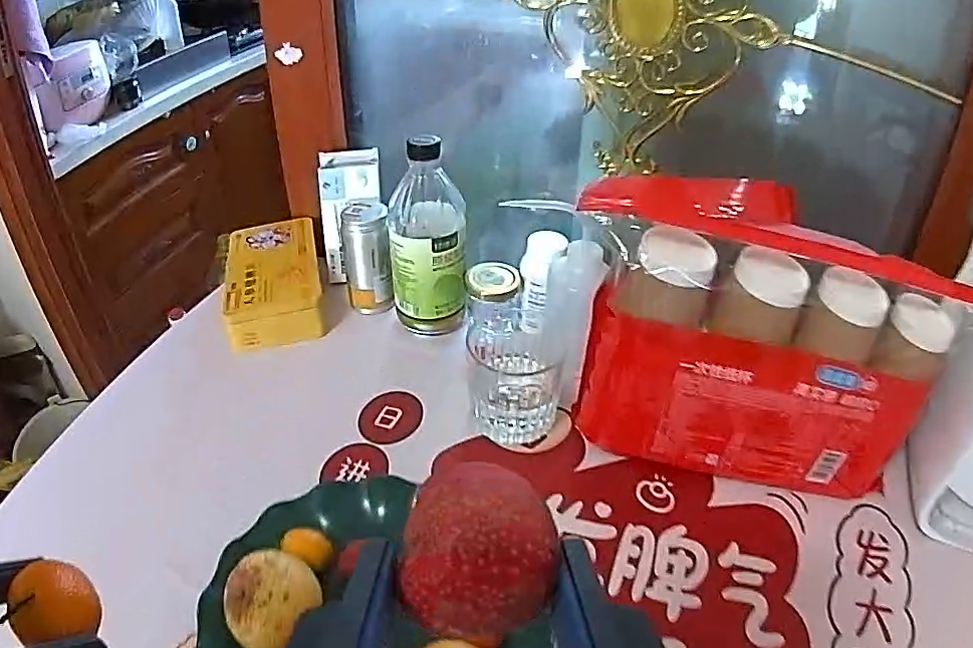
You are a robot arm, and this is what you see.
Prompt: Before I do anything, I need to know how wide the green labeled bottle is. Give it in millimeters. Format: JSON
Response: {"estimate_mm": 69}

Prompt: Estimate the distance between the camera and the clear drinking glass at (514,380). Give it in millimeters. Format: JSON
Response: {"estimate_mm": 480}

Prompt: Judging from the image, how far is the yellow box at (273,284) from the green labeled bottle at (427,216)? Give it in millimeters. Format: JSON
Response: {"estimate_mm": 186}

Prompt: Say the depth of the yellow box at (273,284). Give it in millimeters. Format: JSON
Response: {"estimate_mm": 610}

